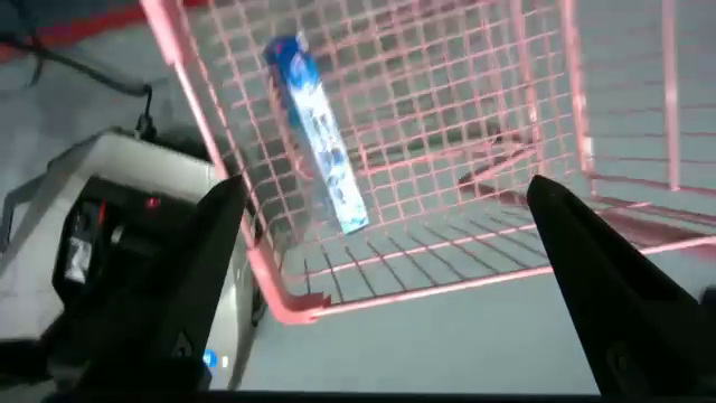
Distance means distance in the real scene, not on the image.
As the crow flies, pixel (417, 371) to pixel (695, 54) is 1.25m.
The z-distance from the camera to pixel (698, 36) is 1.04m.
Pixel (112, 215) sits 0.80m from the camera.
